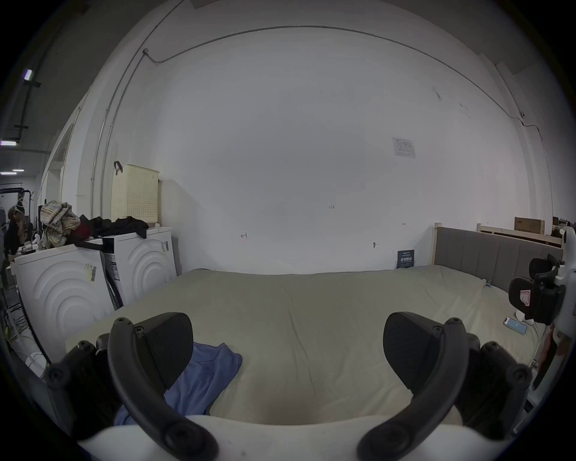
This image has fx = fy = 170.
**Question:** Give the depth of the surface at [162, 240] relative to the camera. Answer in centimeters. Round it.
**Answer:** The camera is 103 centimeters from the surface at [162, 240].

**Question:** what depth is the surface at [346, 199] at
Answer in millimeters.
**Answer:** Somewhere near 1164 millimeters.

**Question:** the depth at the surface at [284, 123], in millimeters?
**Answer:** About 1139 millimeters.

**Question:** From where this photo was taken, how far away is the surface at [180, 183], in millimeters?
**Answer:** It's about 1234 millimeters away.

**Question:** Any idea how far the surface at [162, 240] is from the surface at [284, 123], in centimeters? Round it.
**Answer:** My estimate is 127 centimeters.

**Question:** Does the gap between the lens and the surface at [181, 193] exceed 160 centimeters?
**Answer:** no

